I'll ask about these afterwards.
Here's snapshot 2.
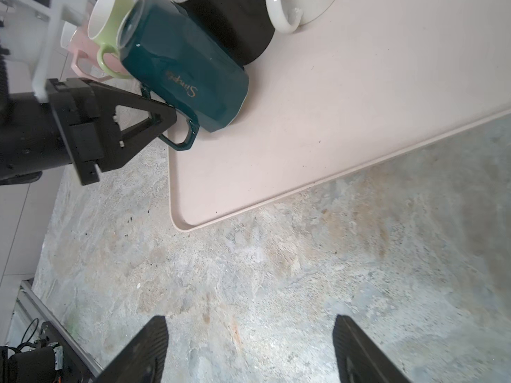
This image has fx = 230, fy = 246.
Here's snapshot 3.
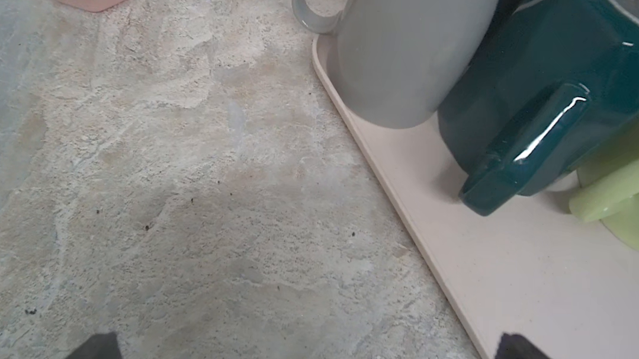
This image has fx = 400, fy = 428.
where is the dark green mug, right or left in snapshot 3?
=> right
